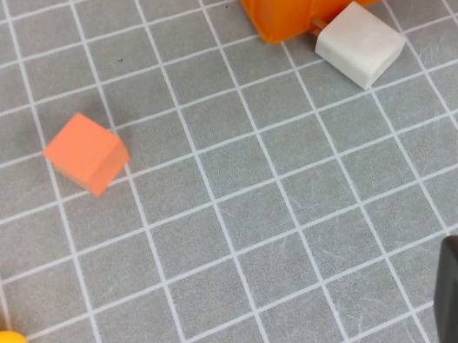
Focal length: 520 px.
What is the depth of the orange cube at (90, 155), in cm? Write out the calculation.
Physical size ≈ 4.8 cm
Endpoints: (60, 131), (115, 175)
Size in the image = √((115 - 60)² + (175 - 131)²) = 70 px
Distance = focal length × physical size / size in the image = 520 × 4.8 / 70 = 35.7 cm
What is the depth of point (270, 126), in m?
0.404
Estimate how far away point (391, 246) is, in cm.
37.6
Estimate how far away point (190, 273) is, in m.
0.357
